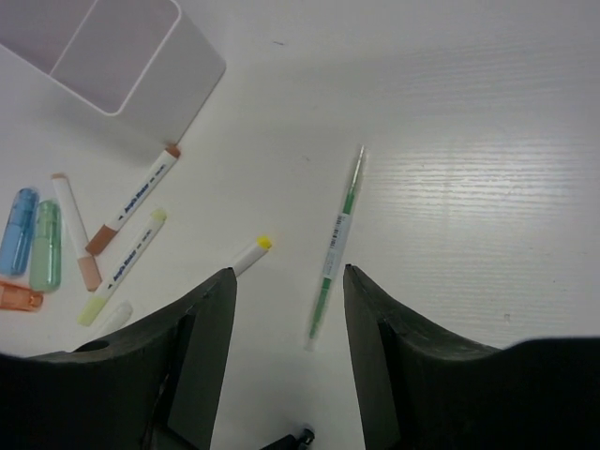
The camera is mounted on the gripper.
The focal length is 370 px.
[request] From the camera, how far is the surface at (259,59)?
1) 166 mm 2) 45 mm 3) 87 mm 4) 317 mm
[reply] 4)
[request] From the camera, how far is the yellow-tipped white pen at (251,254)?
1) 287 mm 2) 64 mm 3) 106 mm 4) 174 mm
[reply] 1)
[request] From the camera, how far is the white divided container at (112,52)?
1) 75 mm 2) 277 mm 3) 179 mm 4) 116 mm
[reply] 2)
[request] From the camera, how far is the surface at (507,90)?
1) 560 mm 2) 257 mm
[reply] 2)
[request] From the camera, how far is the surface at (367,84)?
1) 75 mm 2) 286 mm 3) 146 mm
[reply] 2)
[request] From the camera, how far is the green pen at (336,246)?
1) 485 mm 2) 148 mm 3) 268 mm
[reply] 3)
